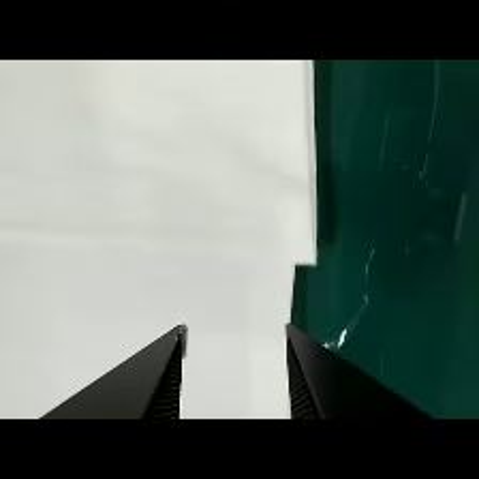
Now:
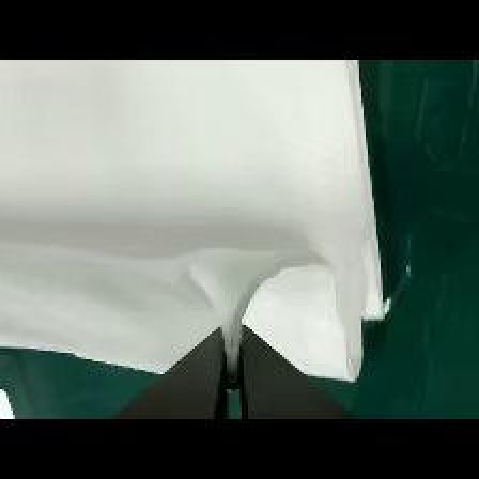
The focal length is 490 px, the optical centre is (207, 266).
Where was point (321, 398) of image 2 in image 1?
on the gripper
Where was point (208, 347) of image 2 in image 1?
on the gripper
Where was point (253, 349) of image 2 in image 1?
on the gripper
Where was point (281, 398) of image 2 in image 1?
on the gripper
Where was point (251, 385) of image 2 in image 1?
on the gripper
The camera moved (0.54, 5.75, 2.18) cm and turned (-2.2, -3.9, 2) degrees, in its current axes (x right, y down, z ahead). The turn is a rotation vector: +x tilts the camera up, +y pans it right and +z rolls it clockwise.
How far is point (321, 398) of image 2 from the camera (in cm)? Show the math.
Same point in image 1: it moves with the camera, so can't triangulate
Depth ~ 11.5 cm
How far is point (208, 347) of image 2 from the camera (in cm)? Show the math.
Same point in image 1: it moves with the camera, so can't triangulate
Depth ~ 14.4 cm
